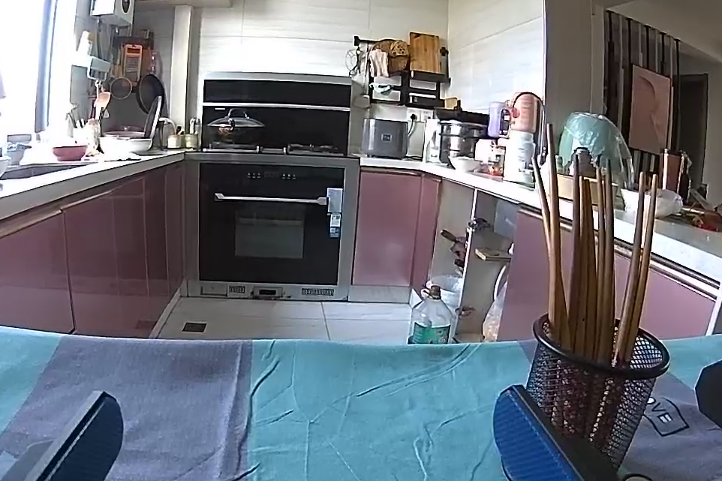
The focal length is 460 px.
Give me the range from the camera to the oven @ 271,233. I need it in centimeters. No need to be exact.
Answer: It's roughly 242 centimeters from the lens.
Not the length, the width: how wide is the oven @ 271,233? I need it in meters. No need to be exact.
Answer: About 0.86 meters across.
